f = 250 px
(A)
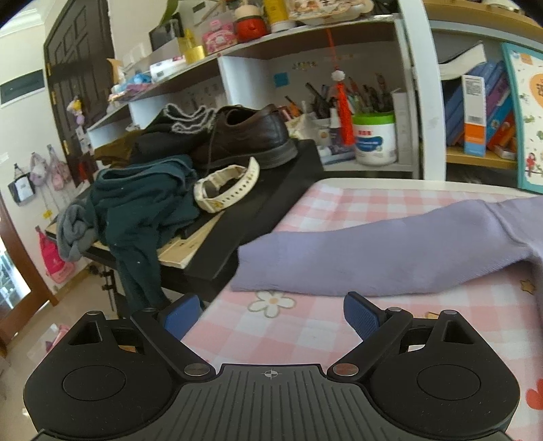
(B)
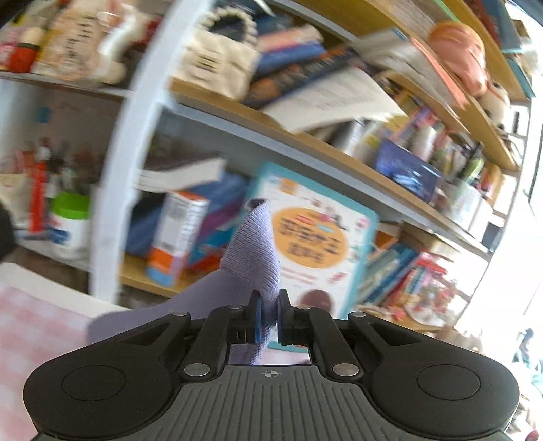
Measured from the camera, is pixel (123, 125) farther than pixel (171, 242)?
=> No.
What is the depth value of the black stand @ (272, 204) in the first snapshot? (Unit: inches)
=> Estimated at 12.5 inches.
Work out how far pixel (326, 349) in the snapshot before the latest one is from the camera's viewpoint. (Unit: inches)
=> It's roughly 6.2 inches from the lens.
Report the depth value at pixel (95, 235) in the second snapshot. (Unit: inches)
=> 11.2 inches, roughly.
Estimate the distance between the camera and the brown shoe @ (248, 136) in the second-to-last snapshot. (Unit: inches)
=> Roughly 14.0 inches.
